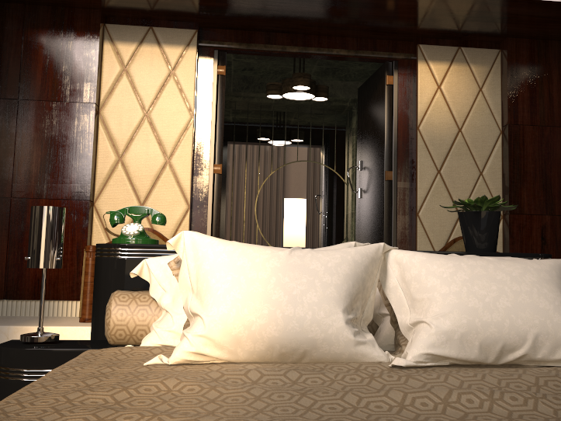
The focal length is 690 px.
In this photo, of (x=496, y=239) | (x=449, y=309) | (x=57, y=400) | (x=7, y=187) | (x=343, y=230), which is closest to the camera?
(x=57, y=400)

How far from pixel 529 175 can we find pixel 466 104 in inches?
25.4

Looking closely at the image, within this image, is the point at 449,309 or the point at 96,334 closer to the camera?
the point at 449,309

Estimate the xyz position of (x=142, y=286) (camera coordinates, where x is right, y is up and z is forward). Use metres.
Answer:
(-0.43, -0.24, 2.20)

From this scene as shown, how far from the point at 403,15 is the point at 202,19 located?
1308mm

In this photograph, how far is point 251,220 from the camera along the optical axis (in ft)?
21.0

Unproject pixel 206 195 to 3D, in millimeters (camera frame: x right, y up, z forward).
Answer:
(-491, 101, 4598)

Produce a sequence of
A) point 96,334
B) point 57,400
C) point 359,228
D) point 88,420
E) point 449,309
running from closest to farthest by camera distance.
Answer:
point 88,420, point 57,400, point 449,309, point 96,334, point 359,228

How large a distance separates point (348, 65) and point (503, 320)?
14.7ft

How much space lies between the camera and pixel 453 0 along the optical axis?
13.2ft

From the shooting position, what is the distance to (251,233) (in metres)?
6.39

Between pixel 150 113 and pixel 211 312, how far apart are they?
3180 millimetres

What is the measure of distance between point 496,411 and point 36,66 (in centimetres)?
398

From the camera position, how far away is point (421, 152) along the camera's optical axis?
4.60 m

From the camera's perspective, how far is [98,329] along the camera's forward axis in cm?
221

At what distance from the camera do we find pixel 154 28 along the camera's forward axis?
14.9 ft

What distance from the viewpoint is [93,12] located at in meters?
4.42

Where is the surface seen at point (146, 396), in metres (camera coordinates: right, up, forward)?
(-0.22, -0.30, 1.15)

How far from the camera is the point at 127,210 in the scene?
2330 mm

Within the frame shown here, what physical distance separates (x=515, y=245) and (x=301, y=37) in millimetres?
2025

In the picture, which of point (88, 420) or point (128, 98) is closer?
point (88, 420)

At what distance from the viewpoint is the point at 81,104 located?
14.3 feet

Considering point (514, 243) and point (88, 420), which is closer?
point (88, 420)
